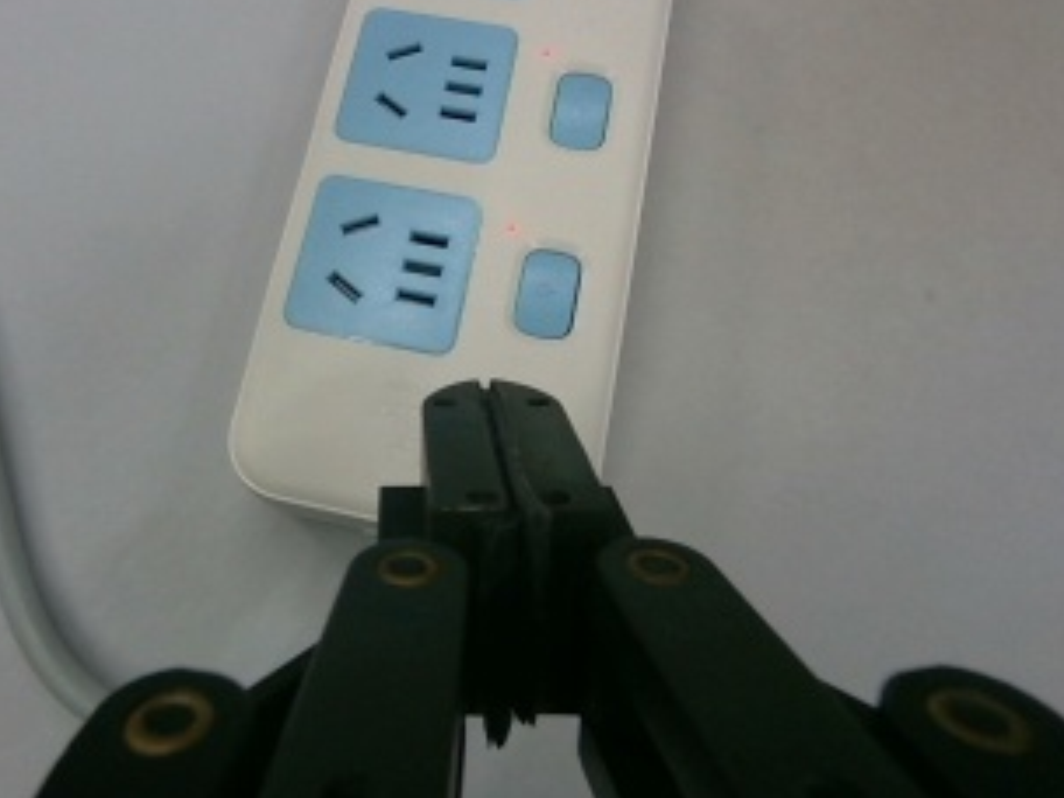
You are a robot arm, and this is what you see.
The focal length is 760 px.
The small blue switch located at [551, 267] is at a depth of 151 millimeters.
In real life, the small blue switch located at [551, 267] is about 18 millimeters long.
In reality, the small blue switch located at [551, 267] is 12 millimeters wide.
